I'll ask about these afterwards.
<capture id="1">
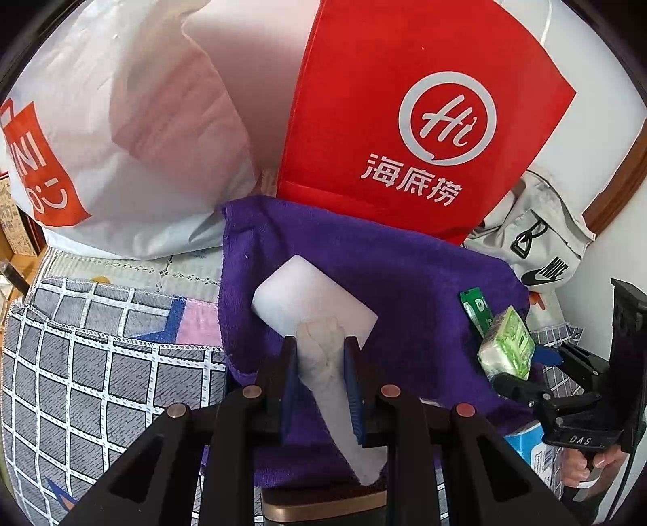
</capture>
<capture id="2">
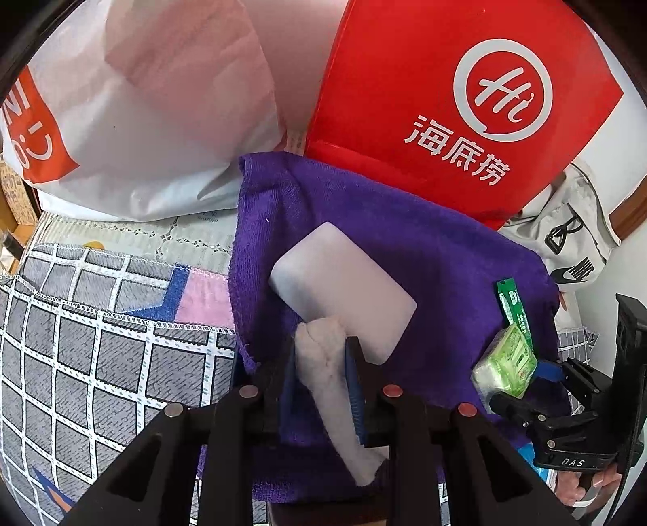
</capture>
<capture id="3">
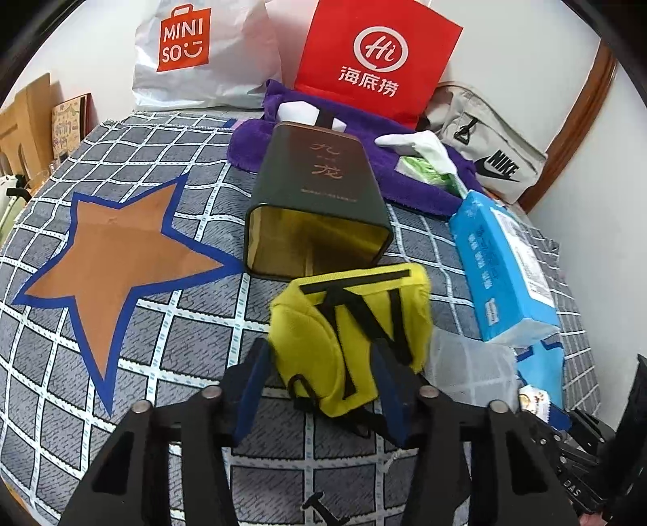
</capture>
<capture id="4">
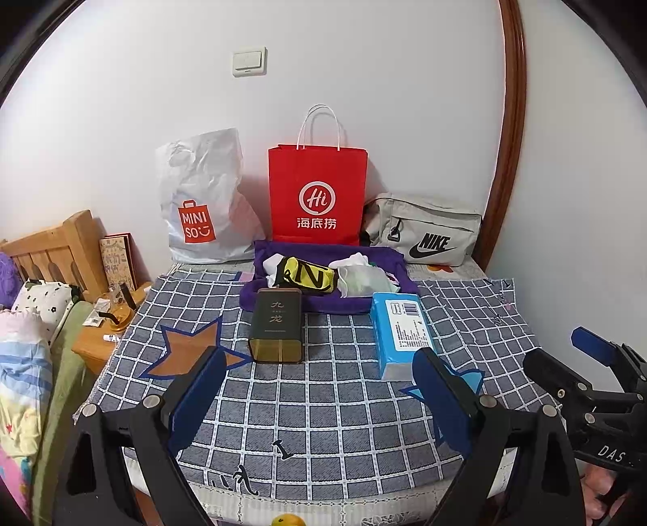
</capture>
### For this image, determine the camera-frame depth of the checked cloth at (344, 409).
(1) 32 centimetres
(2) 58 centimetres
(1)

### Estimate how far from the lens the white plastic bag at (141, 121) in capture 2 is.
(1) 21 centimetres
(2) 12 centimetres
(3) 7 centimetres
(3)

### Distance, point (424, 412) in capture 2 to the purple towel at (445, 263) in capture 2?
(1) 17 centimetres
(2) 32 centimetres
(1)

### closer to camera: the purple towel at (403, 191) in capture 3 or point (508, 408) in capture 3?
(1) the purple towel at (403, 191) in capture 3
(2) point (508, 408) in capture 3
(2)

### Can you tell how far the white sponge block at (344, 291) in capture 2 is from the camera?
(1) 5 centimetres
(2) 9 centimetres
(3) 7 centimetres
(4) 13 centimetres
(4)

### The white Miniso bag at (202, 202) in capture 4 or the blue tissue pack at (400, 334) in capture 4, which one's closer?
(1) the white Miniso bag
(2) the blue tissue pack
(2)

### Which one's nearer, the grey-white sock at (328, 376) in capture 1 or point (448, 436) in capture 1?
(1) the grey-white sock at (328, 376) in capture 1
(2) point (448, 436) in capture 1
(2)

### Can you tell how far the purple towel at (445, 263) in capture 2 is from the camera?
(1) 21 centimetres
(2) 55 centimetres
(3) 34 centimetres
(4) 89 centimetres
(1)

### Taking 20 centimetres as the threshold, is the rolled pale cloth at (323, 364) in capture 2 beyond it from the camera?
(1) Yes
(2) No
(2)

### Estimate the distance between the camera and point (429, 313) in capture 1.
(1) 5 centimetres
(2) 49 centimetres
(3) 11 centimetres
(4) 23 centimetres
(4)

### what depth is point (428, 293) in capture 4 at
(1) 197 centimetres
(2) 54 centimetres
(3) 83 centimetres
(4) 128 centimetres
(2)

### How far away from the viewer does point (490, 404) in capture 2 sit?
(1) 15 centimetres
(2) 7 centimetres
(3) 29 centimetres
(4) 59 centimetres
(1)

